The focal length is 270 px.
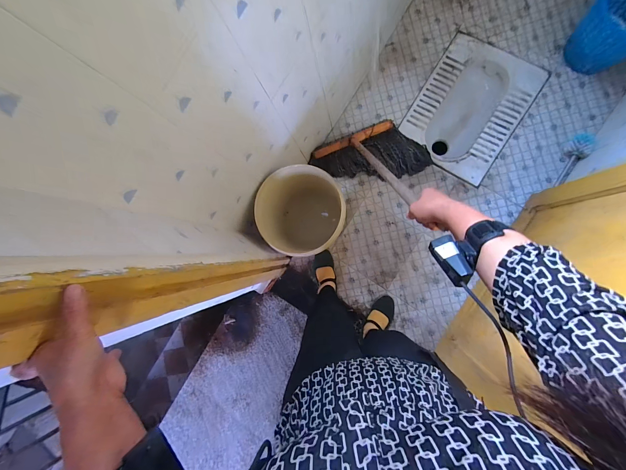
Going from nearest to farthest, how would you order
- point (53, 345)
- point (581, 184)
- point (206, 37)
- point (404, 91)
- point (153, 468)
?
1. point (153, 468)
2. point (53, 345)
3. point (206, 37)
4. point (581, 184)
5. point (404, 91)

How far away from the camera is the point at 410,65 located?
4.660 ft

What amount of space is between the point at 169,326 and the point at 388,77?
2.048 meters

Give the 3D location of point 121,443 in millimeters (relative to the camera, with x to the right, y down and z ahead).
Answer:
(-192, 209, 275)

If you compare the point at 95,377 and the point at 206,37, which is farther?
the point at 206,37

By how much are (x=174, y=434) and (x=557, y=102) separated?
8.197ft

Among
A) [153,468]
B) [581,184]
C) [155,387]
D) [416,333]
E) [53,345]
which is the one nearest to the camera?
[153,468]

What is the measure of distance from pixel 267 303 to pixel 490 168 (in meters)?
1.241

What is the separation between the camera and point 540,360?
0.252m

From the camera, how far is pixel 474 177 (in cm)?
129.3

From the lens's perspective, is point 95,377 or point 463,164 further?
point 463,164

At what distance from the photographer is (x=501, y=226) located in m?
0.363

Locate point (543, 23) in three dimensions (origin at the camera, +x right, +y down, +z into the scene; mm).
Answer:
(1161, -1067, 1384)

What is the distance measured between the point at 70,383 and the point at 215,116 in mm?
545

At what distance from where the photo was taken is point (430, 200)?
480mm

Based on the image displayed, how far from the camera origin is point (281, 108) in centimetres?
85.7

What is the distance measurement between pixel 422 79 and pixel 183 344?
203.0 centimetres

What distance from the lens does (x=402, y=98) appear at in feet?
4.544

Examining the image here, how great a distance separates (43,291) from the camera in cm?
28.0

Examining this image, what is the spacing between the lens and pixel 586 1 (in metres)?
1.331

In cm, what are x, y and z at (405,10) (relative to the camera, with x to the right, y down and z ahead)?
(49.2, -119.9, 146.6)

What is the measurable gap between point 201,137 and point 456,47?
4.857 feet

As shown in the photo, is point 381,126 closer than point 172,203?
No
